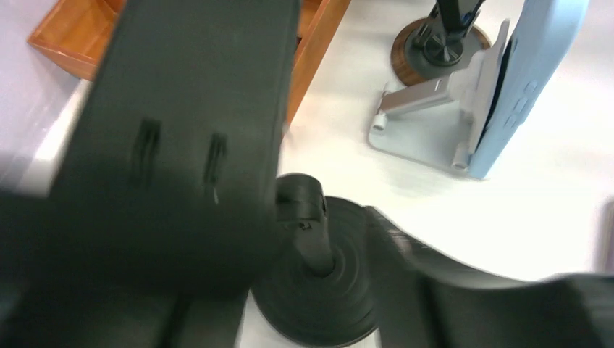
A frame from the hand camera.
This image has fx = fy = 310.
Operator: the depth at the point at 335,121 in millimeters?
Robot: approximately 289mm
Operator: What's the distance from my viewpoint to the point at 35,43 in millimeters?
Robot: approximately 294mm
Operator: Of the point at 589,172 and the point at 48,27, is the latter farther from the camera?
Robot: yes
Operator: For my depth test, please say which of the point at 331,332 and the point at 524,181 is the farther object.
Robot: the point at 524,181
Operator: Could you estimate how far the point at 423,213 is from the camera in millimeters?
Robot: approximately 254mm
